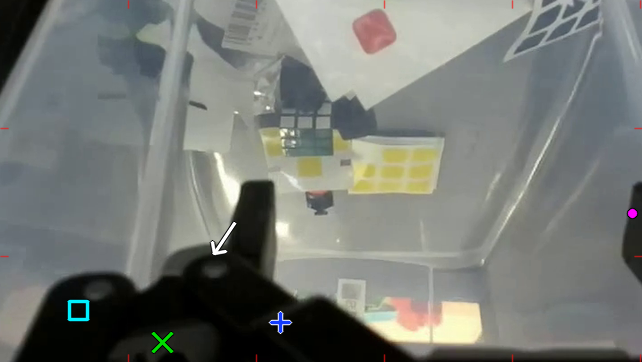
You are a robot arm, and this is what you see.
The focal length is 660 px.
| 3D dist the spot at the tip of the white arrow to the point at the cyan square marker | 2.5 centimeters |
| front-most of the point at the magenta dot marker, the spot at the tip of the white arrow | The spot at the tip of the white arrow |
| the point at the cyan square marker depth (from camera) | 10.3 centimeters |
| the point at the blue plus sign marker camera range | 9.5 centimeters |
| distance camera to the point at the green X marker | 11.3 centimeters |
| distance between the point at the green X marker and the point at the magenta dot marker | 11.5 centimeters |
